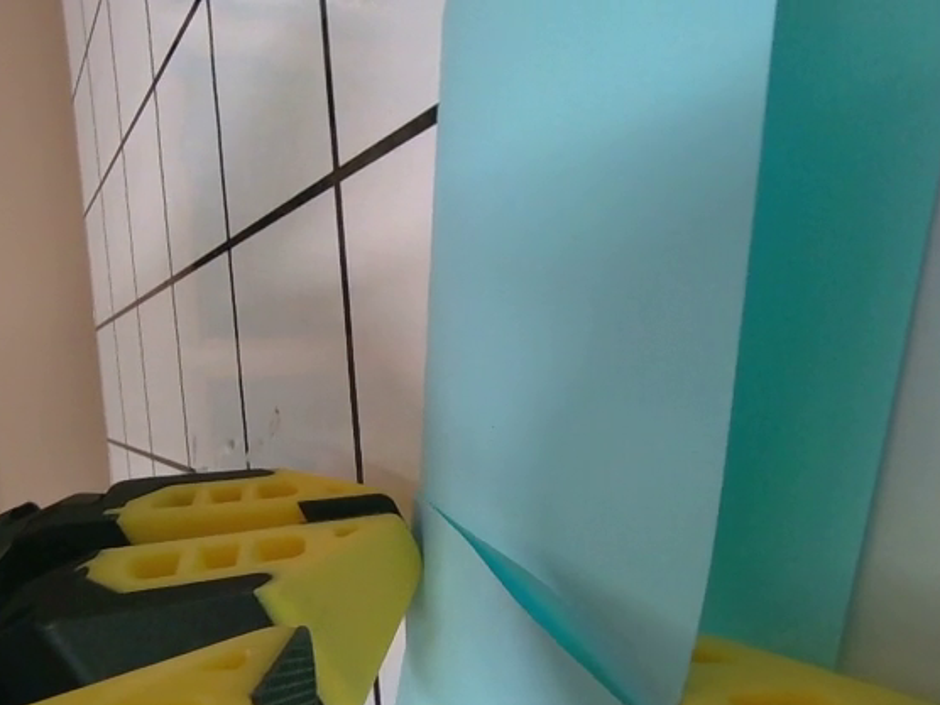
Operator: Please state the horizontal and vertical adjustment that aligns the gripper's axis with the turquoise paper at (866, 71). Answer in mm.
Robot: right 44 millimetres, up 73 millimetres
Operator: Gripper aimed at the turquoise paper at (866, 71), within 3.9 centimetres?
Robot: no
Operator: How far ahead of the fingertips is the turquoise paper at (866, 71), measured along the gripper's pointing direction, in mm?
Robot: 15 millimetres
